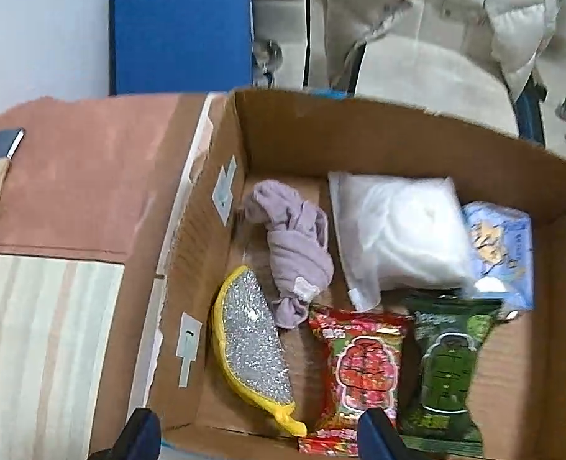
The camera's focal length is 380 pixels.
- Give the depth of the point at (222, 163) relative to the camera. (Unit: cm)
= 29.6
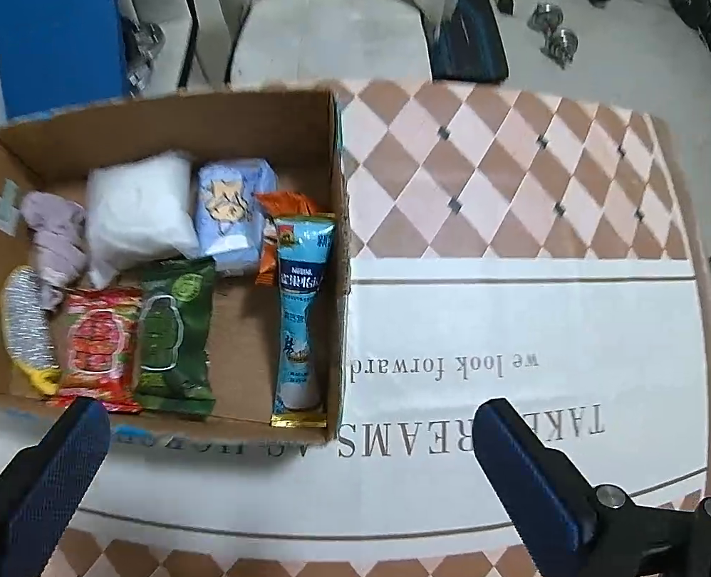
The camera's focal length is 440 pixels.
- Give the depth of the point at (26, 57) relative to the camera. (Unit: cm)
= 66.2
